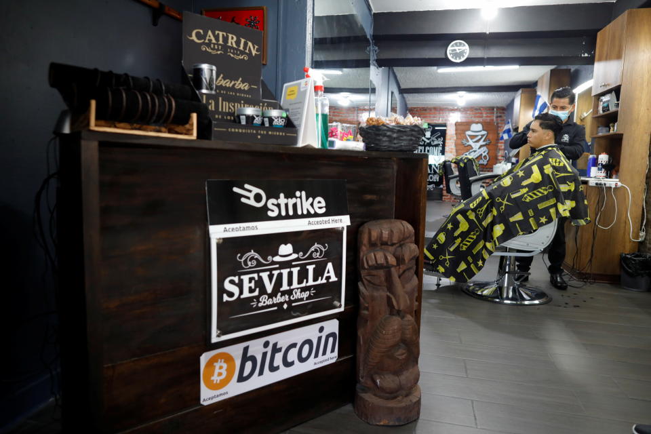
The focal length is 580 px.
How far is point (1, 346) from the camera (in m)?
2.144
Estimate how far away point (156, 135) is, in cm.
172.7
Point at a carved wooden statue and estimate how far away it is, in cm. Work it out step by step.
Position in the image: (387, 325)
Edges: (387, 220), (387, 423)
Size in pixels = 423 - 220 = 203 px
True size ≈ 79.8 cm
Depth = focal length * true size / size in pixels = 580 * 79.8 / 203 = 228.0 cm
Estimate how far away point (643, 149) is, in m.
4.390
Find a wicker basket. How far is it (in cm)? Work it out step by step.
Position in the image: (392, 137)
Edges: (361, 137), (422, 137)
Size in pixels = 422 - 361 = 61 px
True size ≈ 24.8 cm
Depth = focal length * true size / size in pixels = 580 * 24.8 / 61 = 235.8 cm
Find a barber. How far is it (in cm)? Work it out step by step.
Position in the image: (572, 154)
Edges: (552, 285), (564, 87)
Size in pixels = sqrt((564 - 552)^2 + (285 - 87)^2) = 198 px
True size ≈ 156.3 cm
Depth = focal length * true size / size in pixels = 580 * 156.3 / 198 = 457.8 cm
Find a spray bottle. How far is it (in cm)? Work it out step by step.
Position in the image: (319, 106)
Edges: (314, 70), (325, 148)
Size in pixels = sqrt((325 - 314)^2 + (148 - 70)^2) = 79 px
True size ≈ 31.7 cm
Depth = focal length * true size / size in pixels = 580 * 31.7 / 79 = 232.7 cm
